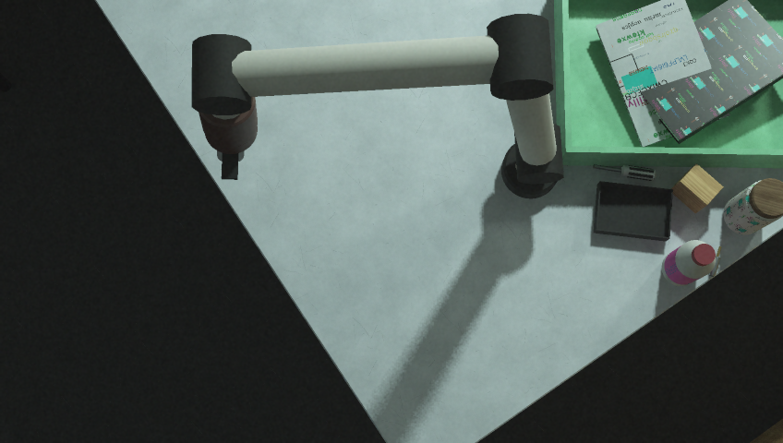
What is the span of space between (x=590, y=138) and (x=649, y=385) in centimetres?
76.6

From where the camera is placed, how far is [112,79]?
7.430 ft

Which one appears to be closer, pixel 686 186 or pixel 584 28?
pixel 686 186

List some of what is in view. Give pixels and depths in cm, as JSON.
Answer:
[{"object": "block", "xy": [696, 188], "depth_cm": 150.2}, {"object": "book", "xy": [652, 58], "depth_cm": 156.3}]

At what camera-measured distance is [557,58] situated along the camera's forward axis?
1.58 meters

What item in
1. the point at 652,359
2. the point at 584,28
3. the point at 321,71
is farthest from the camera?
the point at 652,359

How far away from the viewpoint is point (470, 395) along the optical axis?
1.50 meters

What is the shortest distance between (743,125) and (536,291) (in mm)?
421

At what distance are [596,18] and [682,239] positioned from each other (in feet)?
1.24

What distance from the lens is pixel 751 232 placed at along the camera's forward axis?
152.1 cm

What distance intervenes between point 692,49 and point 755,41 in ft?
0.32

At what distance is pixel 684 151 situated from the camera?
1497mm

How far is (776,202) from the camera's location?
143.1cm

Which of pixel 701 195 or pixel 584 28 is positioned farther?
pixel 584 28

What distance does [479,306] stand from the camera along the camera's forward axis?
1523 millimetres

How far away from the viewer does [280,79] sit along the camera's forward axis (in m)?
1.11

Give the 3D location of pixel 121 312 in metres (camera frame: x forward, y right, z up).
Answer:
(2.156, -0.576, -0.194)

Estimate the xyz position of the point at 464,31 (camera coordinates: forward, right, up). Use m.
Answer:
(1.615, 0.117, 0.303)
